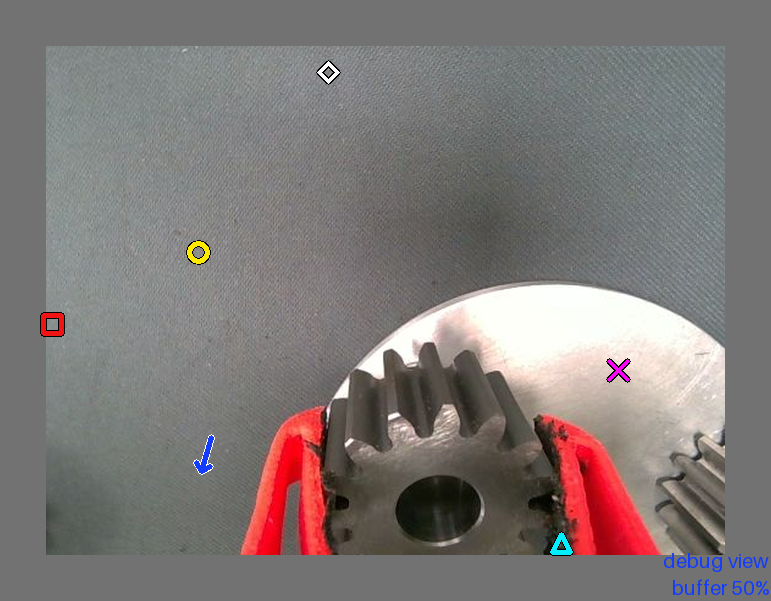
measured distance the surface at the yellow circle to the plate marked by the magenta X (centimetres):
12
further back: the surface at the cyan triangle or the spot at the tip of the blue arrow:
spot at the tip of the blue arrow
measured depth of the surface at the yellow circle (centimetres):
13
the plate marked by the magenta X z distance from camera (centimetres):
13
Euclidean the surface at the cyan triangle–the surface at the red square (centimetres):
14
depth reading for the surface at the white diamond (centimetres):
13
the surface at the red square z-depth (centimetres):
14
